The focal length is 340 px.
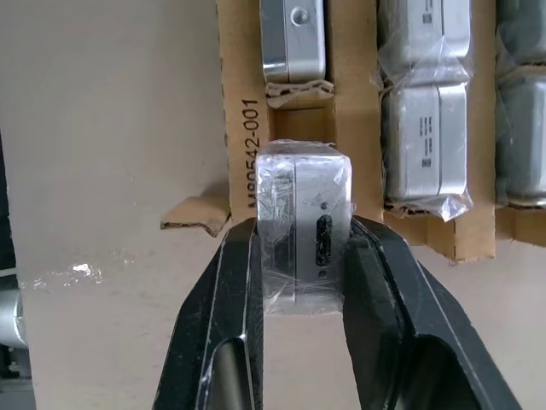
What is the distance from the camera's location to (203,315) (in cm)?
6.1

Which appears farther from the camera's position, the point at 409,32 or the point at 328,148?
the point at 409,32

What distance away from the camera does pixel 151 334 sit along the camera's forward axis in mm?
182

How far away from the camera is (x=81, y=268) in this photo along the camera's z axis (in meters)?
0.182

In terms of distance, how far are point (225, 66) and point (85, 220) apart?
0.114 metres

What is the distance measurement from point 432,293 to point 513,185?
0.089m

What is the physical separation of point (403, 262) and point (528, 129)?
9.0 cm

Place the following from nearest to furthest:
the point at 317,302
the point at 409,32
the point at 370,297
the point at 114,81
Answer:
the point at 370,297 < the point at 317,302 < the point at 409,32 < the point at 114,81

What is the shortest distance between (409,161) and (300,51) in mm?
55

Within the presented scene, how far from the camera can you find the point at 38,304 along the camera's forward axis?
18.4cm

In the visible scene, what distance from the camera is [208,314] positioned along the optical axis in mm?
61

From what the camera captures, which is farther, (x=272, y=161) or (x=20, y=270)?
(x=20, y=270)

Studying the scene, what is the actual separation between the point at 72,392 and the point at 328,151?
0.200 metres

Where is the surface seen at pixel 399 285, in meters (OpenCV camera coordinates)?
(0.025, 0.015, 0.063)

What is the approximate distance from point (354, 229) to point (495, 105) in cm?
8.8

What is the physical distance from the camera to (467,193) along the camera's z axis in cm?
11.9

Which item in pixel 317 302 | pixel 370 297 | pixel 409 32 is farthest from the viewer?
pixel 409 32

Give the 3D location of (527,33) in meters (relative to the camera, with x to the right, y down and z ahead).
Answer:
(0.090, -0.059, 0.116)

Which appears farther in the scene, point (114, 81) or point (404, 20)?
point (114, 81)

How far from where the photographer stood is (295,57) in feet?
0.392

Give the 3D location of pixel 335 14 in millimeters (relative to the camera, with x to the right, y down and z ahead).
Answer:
(25, -71, 126)

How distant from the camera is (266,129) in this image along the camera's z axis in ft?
0.429

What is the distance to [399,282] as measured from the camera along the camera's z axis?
2.51 inches
